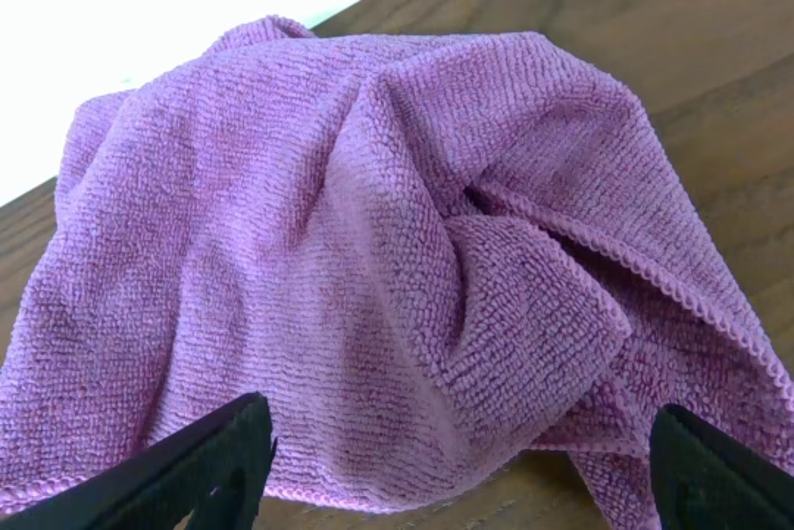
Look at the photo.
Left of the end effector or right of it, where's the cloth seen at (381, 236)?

left

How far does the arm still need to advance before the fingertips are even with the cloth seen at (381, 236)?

about 32 millimetres

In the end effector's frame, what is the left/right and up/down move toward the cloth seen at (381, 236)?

left 18 millimetres, then up 30 millimetres

